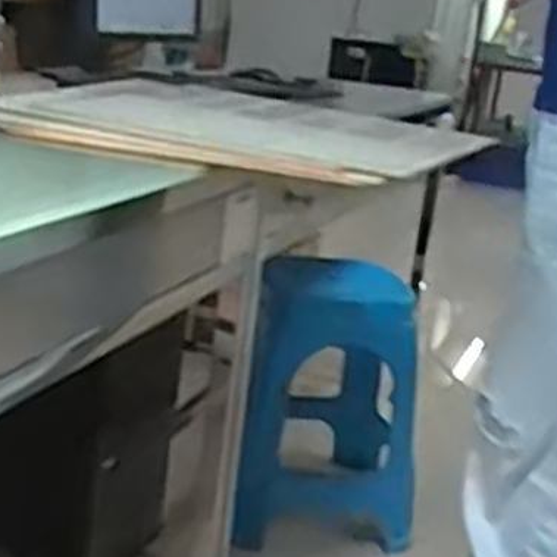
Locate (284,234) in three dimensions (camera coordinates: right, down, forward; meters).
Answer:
(0.007, -0.059, 1.389)

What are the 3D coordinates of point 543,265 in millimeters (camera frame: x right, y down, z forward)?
(309, -16, 1232)

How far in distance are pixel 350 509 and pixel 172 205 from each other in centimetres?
92.3

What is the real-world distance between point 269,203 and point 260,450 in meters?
0.621

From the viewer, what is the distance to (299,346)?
1825 millimetres

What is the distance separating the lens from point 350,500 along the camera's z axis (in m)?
1.852

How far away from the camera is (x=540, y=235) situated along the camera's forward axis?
4.043ft

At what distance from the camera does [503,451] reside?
125.0 cm

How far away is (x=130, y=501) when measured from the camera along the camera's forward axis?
56.21 inches

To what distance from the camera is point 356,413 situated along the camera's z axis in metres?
2.121

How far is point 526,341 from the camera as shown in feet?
4.092

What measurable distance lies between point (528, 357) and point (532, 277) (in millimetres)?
97

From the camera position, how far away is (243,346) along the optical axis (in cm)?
137.0

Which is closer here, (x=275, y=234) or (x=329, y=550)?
(x=275, y=234)

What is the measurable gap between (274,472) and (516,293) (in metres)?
0.681

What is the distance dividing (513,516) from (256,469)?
2.073ft

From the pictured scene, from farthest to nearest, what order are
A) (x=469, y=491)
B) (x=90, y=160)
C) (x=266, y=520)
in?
(x=266, y=520), (x=469, y=491), (x=90, y=160)

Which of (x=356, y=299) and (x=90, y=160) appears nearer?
(x=90, y=160)

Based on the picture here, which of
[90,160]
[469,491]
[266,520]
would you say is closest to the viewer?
[90,160]

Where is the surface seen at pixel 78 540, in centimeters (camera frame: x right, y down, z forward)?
(-27.6, 36.2, 140.8)

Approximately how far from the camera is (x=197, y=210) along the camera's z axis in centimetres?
113.7

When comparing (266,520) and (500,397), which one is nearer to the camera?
(500,397)

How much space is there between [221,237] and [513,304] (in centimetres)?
38.3
